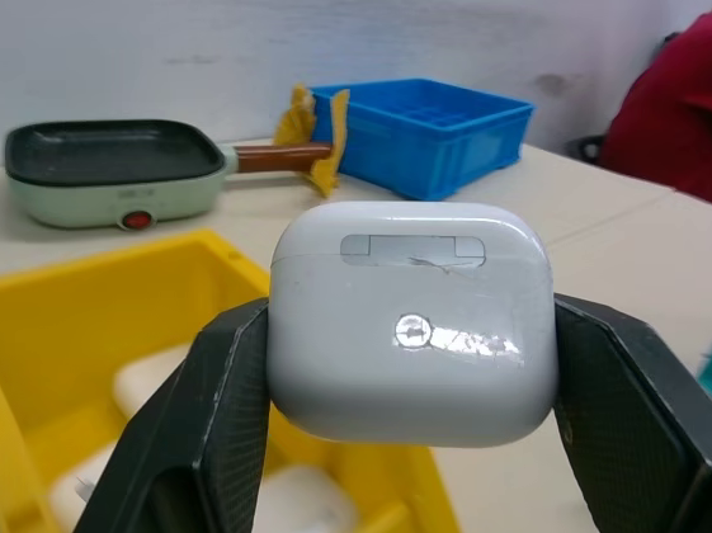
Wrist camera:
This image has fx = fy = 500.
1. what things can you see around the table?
white cases, a yellow bin, a blue basket, a green pan with a brown handle, a yellow cloth-like thing, someone in red
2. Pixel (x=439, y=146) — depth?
553 mm.
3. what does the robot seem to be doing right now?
it seems to be moving a small white case into or out of a yellow bin.
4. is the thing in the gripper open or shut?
it's shut.
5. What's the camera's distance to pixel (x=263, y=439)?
86 mm.
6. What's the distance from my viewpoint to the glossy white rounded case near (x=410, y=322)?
87 mm.
